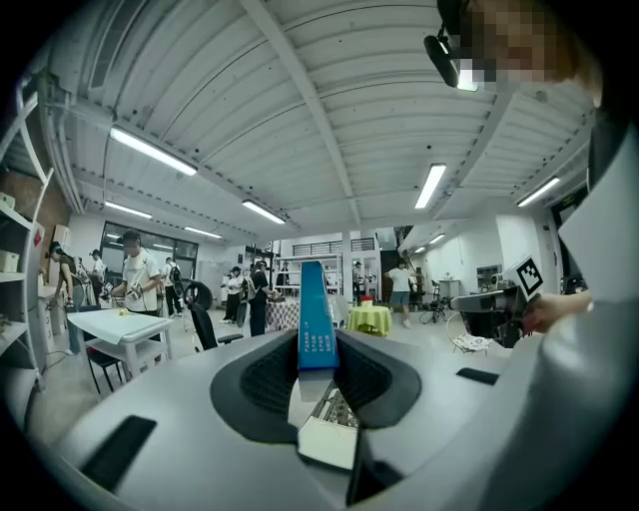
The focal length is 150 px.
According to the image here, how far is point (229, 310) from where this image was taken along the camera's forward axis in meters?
3.422

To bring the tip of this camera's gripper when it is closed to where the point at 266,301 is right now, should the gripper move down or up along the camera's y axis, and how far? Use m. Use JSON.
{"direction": "down", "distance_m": 0.767}

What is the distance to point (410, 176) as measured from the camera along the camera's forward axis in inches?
84.72

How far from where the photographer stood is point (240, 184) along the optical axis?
2.420 m

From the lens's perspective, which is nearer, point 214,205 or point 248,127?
point 248,127

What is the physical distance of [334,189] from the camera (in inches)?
107.10

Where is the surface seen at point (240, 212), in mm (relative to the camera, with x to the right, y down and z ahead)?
(-1867, -1071, 3464)

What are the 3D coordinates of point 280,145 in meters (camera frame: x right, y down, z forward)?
(-0.451, -1.425, 1.673)

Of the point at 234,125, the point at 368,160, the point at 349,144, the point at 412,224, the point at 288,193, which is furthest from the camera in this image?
the point at 412,224

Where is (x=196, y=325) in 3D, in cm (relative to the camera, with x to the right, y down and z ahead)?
(-74.7, 44.9, 75.0)

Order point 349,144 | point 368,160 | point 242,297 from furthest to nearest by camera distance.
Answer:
1. point 242,297
2. point 368,160
3. point 349,144

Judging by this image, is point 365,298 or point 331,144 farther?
point 365,298

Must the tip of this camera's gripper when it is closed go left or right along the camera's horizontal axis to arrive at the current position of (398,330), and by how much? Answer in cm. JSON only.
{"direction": "right", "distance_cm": 180.6}

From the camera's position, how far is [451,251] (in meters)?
3.924

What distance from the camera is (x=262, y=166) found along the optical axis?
204.0cm

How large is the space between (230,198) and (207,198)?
1.724 ft

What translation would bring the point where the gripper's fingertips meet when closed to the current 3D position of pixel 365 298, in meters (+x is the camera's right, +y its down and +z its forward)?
(0.849, 0.690, 2.291)

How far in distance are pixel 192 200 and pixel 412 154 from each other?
421.7cm

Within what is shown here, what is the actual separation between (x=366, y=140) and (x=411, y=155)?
742 millimetres

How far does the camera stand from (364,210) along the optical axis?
3514mm

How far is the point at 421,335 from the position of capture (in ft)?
7.782

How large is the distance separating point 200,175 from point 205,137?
63.2 centimetres

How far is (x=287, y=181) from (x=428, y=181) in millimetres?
2204

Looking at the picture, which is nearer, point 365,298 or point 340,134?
point 340,134

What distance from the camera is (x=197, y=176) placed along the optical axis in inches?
70.22

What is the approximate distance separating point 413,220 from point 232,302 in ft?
16.875

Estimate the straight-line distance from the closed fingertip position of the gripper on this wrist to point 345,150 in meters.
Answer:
2.245
